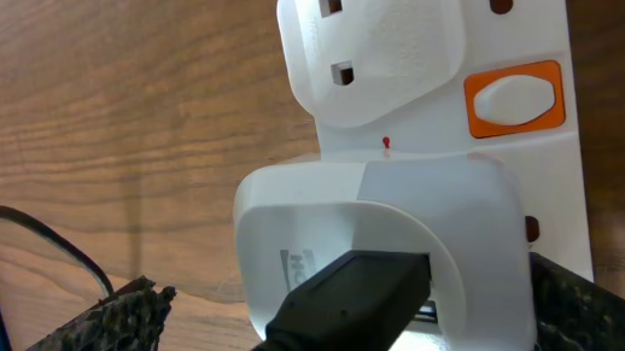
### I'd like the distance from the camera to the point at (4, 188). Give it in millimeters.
The camera is 265 millimeters from the point at (4, 188).

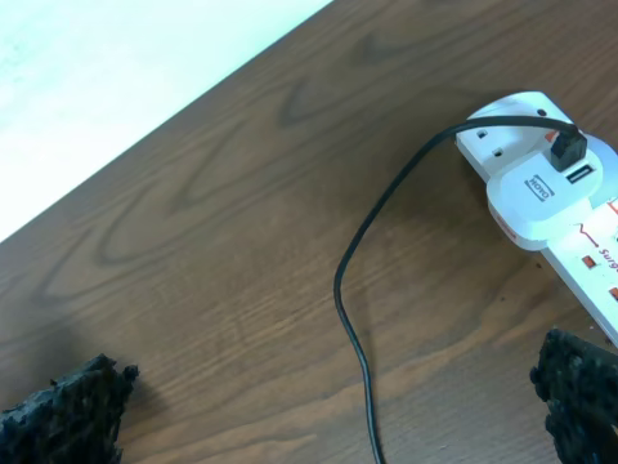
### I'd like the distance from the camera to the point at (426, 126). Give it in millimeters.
The camera is 339 millimeters from the point at (426, 126).

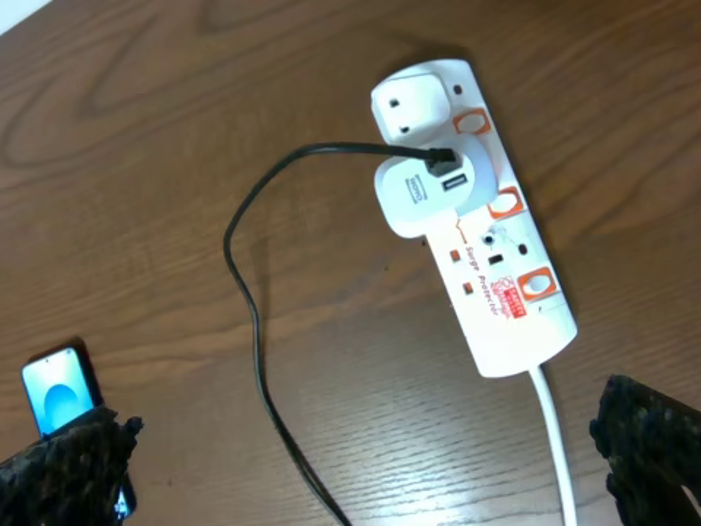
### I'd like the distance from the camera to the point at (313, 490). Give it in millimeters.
The camera is 364 millimeters from the point at (313, 490).

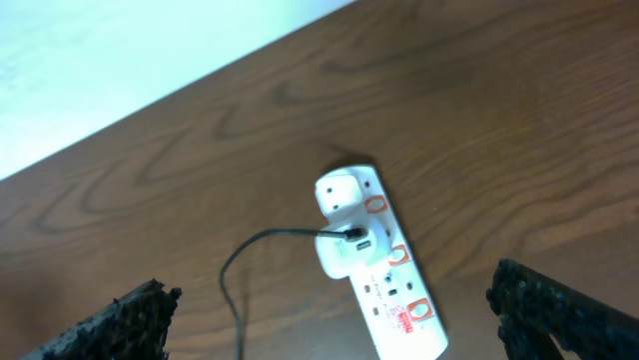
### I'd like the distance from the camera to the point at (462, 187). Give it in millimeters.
The camera is 341 millimeters from the point at (462, 187).

